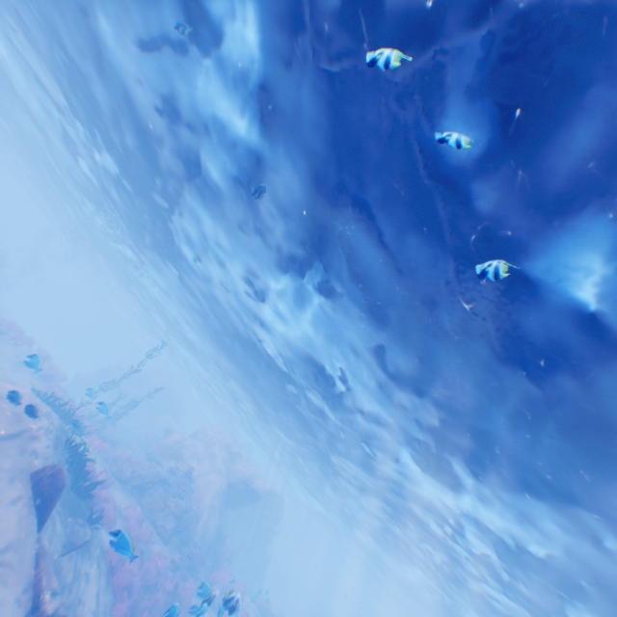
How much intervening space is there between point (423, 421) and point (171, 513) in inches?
680

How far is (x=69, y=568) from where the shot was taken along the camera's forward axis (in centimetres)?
998

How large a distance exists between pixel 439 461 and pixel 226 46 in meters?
16.8

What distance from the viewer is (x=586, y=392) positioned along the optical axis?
7.26 m

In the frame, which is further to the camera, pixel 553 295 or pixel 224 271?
pixel 224 271

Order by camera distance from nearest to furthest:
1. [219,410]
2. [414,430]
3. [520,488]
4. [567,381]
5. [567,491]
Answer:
[567,381] → [567,491] → [520,488] → [414,430] → [219,410]

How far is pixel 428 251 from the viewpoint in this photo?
784 cm

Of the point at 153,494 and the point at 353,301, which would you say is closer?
the point at 353,301

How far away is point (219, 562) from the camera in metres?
23.2

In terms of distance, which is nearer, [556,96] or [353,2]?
[556,96]

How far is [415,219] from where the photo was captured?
758cm

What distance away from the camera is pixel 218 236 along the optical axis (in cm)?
1499

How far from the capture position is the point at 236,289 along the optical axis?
1725 centimetres

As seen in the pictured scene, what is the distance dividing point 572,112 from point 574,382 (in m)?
5.86

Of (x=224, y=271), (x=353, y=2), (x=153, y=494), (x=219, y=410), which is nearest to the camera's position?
(x=353, y=2)

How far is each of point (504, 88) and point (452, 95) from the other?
85cm

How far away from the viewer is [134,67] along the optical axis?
11.5 m

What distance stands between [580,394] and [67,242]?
222 ft

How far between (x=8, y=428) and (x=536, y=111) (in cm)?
1675

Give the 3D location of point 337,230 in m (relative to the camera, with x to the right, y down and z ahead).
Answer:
(0.91, -2.39, 9.52)

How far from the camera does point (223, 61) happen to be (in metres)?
8.63

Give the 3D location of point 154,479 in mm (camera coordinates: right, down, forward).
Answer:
(-10109, 11250, 20281)

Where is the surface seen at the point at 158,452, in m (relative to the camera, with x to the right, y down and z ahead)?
(-12.57, 12.08, 25.86)
